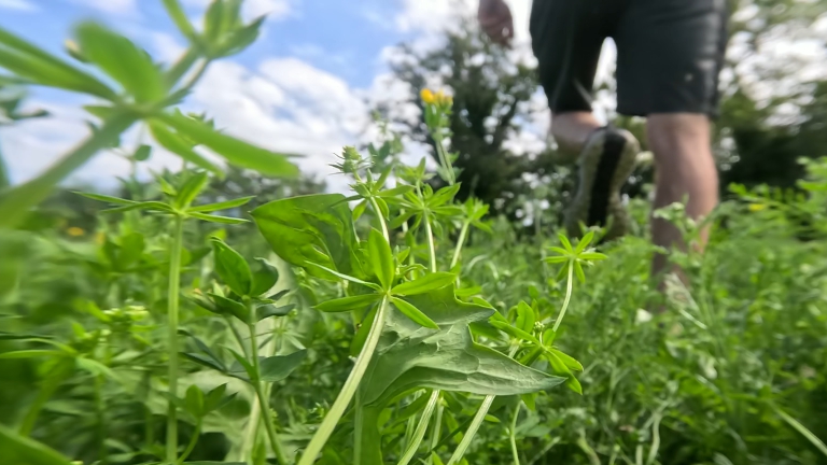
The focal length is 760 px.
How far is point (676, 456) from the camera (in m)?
0.67
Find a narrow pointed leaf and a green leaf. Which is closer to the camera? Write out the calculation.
Narrow pointed leaf: pixel (232, 146), depth ≈ 17.2 cm
Green leaf: pixel (444, 355), depth ≈ 30.5 cm
Comparison: 17.2 < 30.5
Answer: narrow pointed leaf
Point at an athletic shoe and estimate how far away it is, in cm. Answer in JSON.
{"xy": [603, 182], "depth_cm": 181.3}
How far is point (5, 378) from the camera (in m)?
0.37
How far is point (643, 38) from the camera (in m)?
1.61
